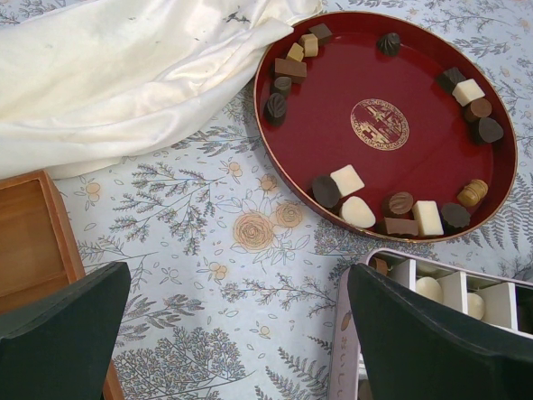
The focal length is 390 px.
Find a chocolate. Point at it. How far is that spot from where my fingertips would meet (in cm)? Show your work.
Where the fingertips would meet: at (238, 269), depth ≈ 14.9 cm
Chocolate: at (275, 107), depth ≈ 40.8 cm
Forward = object depth - fingertip depth = 40.8 - 14.9 = 25.9 cm
Right of the fingertips ≈ 3.5 cm
Down from the fingertips ≈ -13.6 cm
Total distance = sqrt(forward^2 + right^2 + down^2) = sqrt(25.9^2 + 3.5^2 + (-13.6)^2) = 29.5 cm
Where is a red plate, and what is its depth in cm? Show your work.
Position in the image: (427, 168)
Edges: (259, 66), (509, 191)
Apparent span = sqrt((509 - 259)^2 + (191 - 66)^2) = 280 px
Actual span ≈ 29.8 cm
Distance from the camera = focal length * actual span / apparent span = 390 * 29.8 / 280 = 41.5 cm
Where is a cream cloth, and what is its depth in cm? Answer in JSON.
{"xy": [81, 88], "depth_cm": 36.8}
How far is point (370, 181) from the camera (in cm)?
40.7
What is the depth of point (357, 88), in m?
0.46
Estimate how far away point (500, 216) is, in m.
0.42
